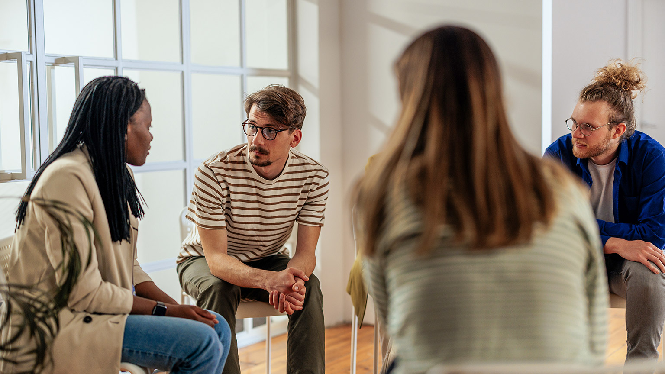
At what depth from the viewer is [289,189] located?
82.6 inches

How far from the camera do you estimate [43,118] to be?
6.57 ft

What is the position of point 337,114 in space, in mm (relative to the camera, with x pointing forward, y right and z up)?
(3229, 31, 406)

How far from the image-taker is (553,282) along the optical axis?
0.84m

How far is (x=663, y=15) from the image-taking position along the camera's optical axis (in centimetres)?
363

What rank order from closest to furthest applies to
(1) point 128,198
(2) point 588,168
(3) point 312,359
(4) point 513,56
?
(1) point 128,198
(3) point 312,359
(2) point 588,168
(4) point 513,56

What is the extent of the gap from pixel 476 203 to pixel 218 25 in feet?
7.50

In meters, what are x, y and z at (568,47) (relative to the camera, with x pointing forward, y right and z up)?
(2.68, 1.10, 0.65)

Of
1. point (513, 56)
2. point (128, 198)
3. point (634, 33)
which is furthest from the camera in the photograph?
point (634, 33)

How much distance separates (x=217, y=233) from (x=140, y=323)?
1.88 ft

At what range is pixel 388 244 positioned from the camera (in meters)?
0.88

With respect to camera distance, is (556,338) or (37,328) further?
(37,328)

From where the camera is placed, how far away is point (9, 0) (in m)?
1.99

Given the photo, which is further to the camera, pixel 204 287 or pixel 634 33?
pixel 634 33

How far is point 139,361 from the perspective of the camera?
142cm

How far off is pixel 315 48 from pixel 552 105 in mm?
1247

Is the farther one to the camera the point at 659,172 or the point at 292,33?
the point at 292,33

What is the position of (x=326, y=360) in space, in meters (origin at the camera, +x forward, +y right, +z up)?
(2.75, -0.03, -0.84)

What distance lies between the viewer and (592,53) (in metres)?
2.82

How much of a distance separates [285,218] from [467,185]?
1301 mm

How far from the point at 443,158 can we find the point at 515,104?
6.62 feet

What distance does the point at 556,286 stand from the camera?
0.84m

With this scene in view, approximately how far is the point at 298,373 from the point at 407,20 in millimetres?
1945
